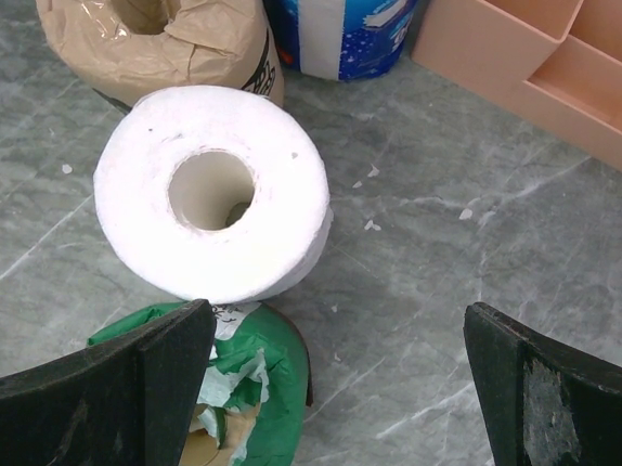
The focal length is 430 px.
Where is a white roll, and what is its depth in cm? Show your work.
Pixel: (201, 152)
Opposite edges: (94, 194), (328, 194)
Apparent span = 328 - 94 = 234 px
True span ≈ 10.9 cm
Depth = focal length × true span / apparent span = 430 × 10.9 / 234 = 20.0 cm
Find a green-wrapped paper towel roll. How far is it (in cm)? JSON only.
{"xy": [251, 434], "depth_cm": 17.1}
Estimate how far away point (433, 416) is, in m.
0.312
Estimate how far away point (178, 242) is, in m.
0.198
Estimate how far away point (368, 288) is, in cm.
31.7
